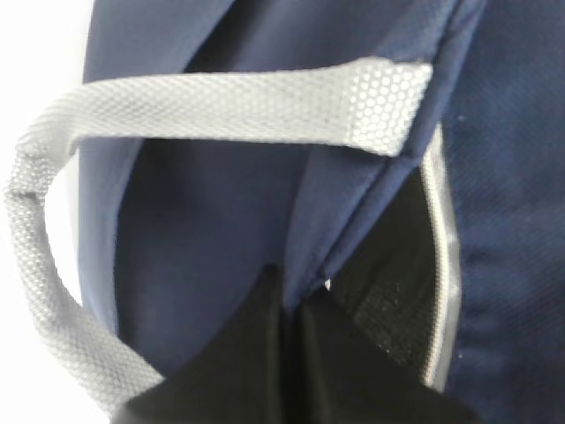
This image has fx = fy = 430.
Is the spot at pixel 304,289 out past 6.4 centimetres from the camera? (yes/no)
yes

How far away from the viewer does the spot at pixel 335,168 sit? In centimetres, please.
10 centimetres

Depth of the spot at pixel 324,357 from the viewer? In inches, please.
3 inches

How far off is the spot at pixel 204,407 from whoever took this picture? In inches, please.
2 inches

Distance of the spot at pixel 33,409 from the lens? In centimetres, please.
29 centimetres

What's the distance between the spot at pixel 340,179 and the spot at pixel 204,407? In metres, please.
0.06 metres

